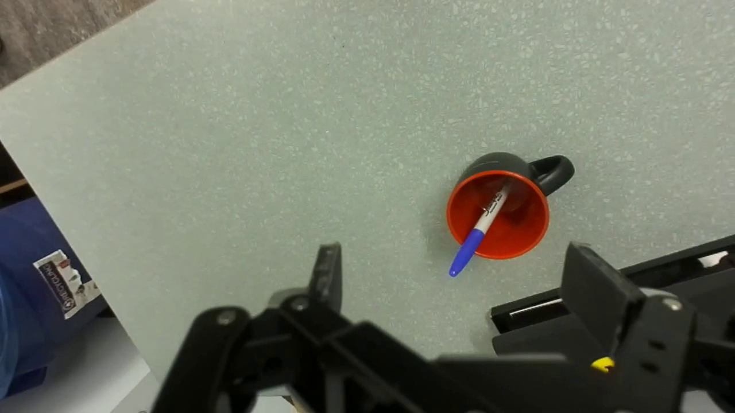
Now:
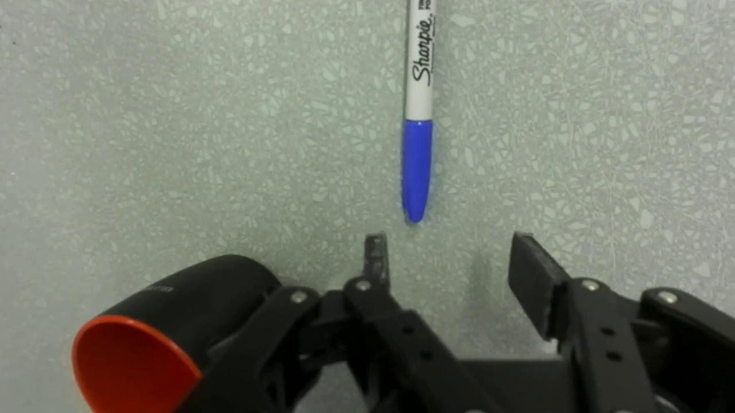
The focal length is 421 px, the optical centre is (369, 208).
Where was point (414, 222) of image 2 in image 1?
moved
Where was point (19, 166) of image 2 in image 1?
[333, 126]
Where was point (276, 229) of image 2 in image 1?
[524, 128]
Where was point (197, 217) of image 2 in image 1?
[467, 132]
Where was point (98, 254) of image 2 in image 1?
[387, 174]
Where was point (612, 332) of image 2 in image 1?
on the gripper
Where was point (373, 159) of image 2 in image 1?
[594, 70]
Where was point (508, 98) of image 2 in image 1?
[680, 19]
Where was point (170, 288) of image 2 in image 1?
[490, 161]
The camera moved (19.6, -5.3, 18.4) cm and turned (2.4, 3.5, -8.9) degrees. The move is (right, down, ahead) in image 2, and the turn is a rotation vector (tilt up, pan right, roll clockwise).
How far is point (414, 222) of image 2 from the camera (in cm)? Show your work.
Same point in image 1: it moved, so can't triangulate
Depth ≈ 21.6 cm
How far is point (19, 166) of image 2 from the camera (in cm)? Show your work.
Same point in image 1: (333, 126)
Lens distortion: small
Without the rotation = (333, 126) rotated by (-2.4, -3.5, 8.9) degrees = (319, 137)
Parallax in x = 319 - 19 = 300 px
Pixels from centre = 319 - 369 = -50 px
Depth = (focal length · move right - pixels from centre · move ahead) / parallax = (421 · 19.6 - (-50) · 18.4) / 300 = (8251.6 - (-920)) / 300 = 9171.6 / 300 = 30.6 cm
